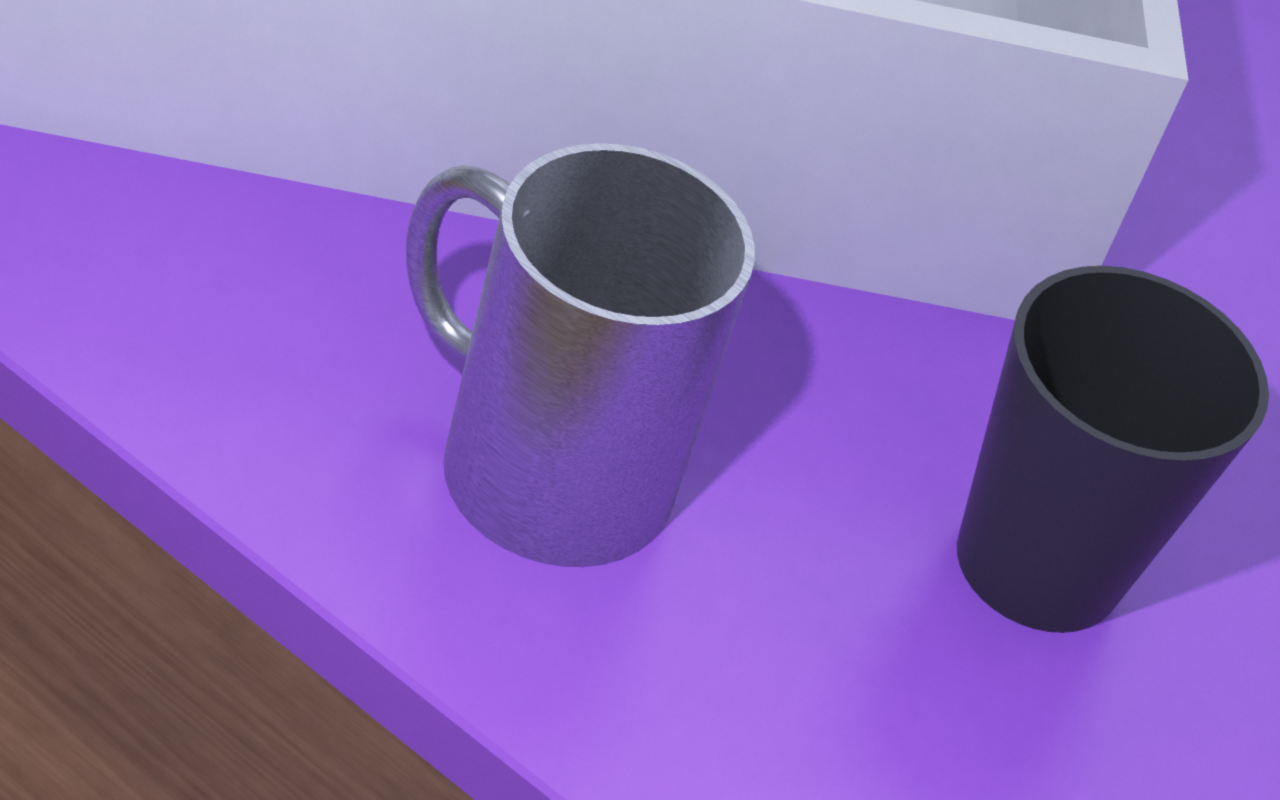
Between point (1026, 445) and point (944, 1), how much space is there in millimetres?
323

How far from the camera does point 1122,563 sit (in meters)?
0.822

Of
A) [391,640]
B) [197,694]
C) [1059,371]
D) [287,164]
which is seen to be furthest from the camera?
[197,694]

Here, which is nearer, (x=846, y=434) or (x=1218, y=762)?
(x=1218, y=762)

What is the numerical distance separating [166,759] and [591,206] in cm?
94.5

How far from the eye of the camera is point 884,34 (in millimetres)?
862

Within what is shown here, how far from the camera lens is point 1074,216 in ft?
2.999

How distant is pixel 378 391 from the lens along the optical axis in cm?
86.3

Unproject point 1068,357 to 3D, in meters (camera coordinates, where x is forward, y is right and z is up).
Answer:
(0.846, 0.138, 0.014)

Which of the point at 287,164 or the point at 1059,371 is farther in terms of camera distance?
the point at 287,164

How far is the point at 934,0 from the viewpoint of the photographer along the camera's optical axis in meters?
1.068

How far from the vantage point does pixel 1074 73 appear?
34.21 inches

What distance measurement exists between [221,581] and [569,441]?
12.4 centimetres

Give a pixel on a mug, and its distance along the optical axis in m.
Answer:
(570, 372), 0.767 m

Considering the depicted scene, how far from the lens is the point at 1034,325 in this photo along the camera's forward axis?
0.823 metres

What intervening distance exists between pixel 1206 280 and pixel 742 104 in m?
0.213

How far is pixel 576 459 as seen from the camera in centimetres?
79.2

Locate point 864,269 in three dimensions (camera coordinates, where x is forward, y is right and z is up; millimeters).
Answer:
(938, 80, 47)
